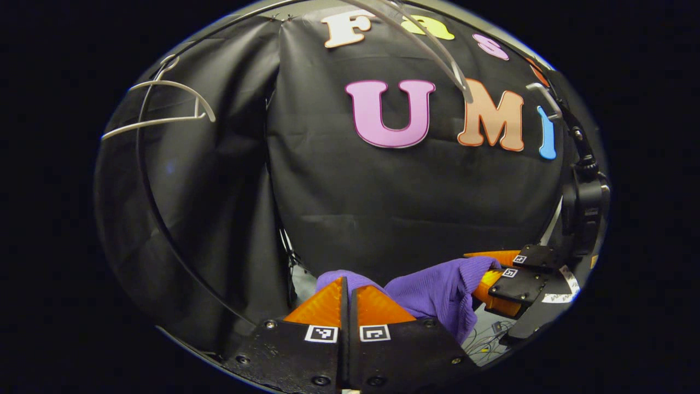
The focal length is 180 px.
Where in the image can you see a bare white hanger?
(466,94)

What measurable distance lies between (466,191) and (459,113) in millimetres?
323

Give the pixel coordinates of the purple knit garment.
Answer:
(437, 290)

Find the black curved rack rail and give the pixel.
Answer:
(149, 192)

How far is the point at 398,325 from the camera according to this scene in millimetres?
66

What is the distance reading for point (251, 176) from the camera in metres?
0.565

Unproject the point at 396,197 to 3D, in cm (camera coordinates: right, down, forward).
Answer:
(16.6, -1.2, 61.0)

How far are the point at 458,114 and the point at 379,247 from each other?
646mm

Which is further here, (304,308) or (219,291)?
(219,291)

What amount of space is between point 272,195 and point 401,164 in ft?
1.716

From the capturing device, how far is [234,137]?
44.4cm

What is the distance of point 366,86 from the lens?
0.465 m

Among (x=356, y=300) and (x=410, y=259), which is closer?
(x=356, y=300)

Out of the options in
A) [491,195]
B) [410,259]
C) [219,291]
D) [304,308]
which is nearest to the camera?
[304,308]

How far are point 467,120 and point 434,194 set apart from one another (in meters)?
0.321

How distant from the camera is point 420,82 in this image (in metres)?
0.402

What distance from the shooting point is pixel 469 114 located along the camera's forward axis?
388 millimetres

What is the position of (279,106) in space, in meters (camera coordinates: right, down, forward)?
(-0.272, -0.415, 0.549)

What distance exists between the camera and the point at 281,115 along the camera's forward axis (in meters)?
0.562

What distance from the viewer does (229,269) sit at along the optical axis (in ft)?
1.550
